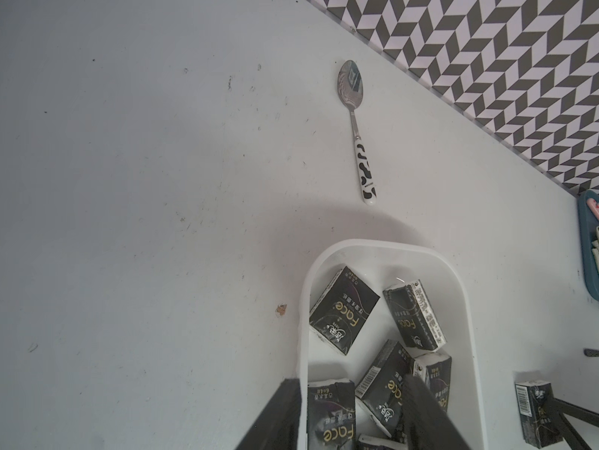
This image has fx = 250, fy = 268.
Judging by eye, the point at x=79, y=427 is 19.1 centimeters from the camera.
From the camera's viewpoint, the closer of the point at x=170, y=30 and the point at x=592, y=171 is the point at x=170, y=30.
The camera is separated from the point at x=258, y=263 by 25.3 centimeters.
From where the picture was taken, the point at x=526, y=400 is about 27.2 centimeters away.
